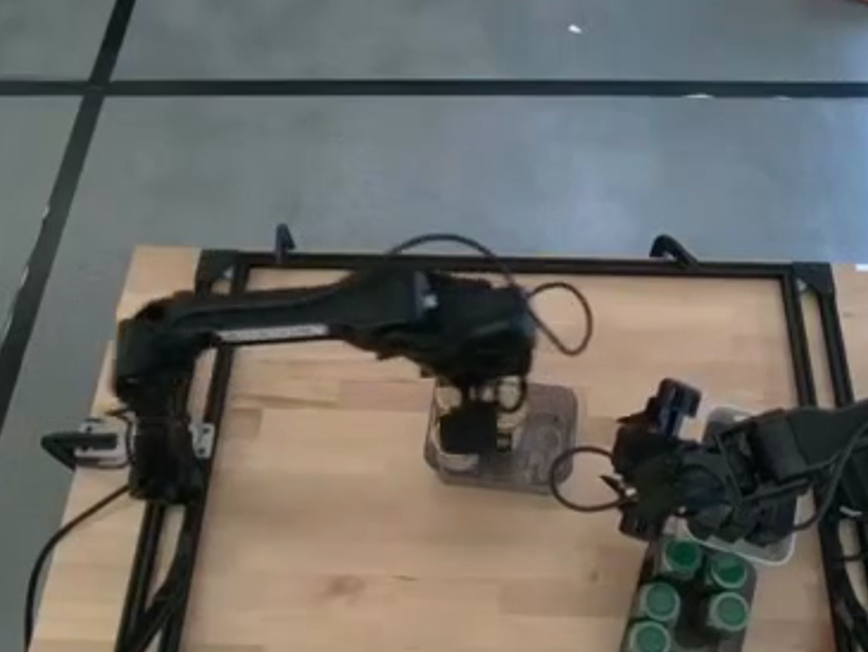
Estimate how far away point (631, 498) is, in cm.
85.6
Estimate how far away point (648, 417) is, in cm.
86.1
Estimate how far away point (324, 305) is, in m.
0.668
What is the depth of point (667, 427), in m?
0.852
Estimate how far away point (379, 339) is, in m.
0.666
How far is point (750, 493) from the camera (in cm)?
71.7
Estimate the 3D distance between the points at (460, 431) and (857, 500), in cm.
49.7
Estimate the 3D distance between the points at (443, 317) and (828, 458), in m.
0.371
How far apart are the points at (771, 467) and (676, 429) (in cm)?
16.3
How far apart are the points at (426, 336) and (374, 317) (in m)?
0.048
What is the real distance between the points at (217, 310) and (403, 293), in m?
0.163
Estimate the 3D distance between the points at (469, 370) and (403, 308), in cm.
13.1
